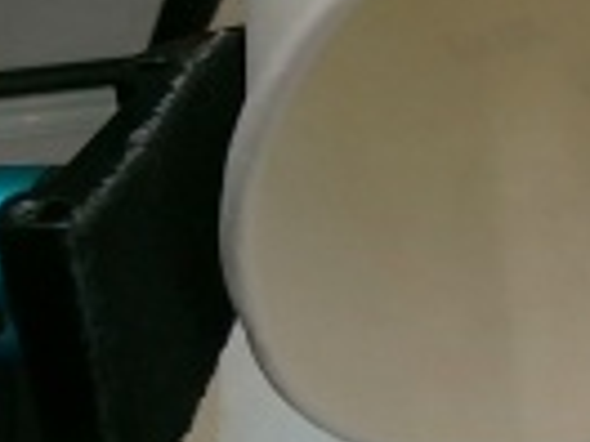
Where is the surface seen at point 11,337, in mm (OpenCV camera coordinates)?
(-22, 9, 87)

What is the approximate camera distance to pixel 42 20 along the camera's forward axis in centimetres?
177.9

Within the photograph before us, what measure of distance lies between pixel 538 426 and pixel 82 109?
1498 millimetres

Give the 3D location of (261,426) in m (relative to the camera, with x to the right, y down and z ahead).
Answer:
(-0.006, 0.045, 0.224)

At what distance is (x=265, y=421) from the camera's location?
8.86 inches

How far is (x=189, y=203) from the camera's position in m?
0.092

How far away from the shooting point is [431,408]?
0.317 feet

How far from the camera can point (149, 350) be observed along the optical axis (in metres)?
0.087

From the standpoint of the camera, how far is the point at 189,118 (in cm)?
9.4

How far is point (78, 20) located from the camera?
1.759 meters

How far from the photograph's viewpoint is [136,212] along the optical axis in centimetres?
8.4

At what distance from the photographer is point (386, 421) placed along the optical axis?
9.4 centimetres

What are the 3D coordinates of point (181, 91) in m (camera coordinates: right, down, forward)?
(-0.010, -0.012, 0.095)
